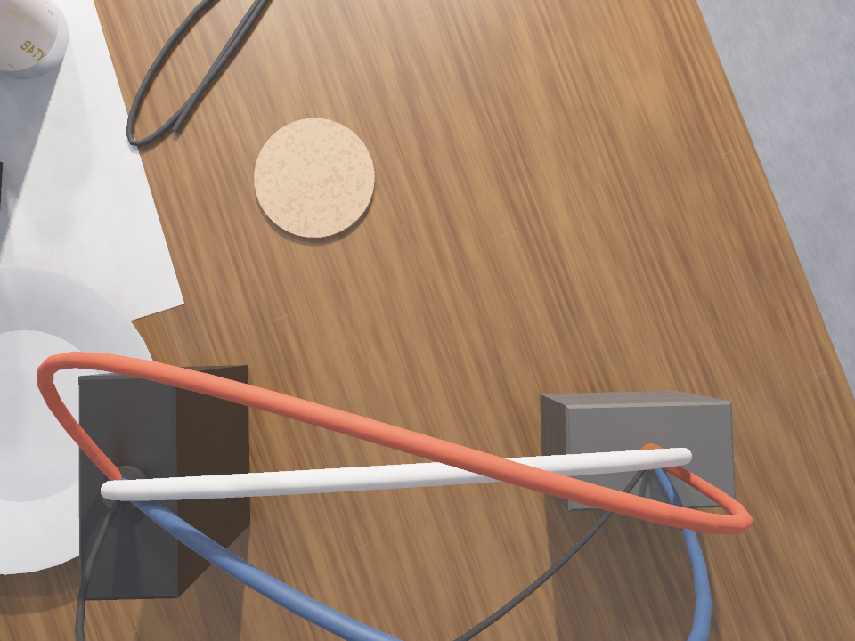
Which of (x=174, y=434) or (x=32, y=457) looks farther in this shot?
(x=32, y=457)

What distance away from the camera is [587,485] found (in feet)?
0.59

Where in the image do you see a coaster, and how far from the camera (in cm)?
(314, 178), 47.8 cm

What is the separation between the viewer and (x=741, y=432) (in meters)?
0.47

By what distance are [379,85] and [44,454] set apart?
1.253ft

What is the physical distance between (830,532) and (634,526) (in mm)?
149

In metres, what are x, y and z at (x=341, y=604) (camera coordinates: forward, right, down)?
(0.470, -0.065, 0.215)

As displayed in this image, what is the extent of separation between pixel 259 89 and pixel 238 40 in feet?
0.13

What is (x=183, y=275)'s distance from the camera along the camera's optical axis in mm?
479

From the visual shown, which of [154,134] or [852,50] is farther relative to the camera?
[852,50]

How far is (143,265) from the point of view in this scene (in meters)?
0.48

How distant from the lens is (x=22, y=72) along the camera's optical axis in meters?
0.47

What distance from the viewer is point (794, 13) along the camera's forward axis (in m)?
1.10

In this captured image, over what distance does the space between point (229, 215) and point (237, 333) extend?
91 millimetres

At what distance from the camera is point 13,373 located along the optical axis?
1.548 ft

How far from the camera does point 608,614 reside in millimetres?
470

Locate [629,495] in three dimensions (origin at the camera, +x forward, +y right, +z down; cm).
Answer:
(18.3, 5.9, 5.2)

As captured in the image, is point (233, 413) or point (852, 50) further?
point (852, 50)
